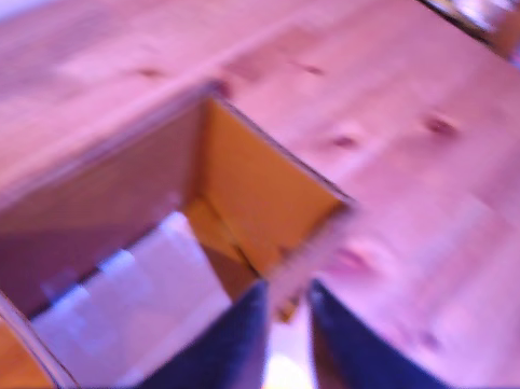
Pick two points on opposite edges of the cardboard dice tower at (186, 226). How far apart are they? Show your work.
Actual size: about 14.2 cm
Endpoints: (9, 325), (299, 163)
Size in the image = sqrt((299 - 9)^2 + (325 - 163)^2) = 332 px
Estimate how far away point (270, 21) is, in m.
0.56
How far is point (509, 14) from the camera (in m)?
0.59
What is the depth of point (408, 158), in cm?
47.6
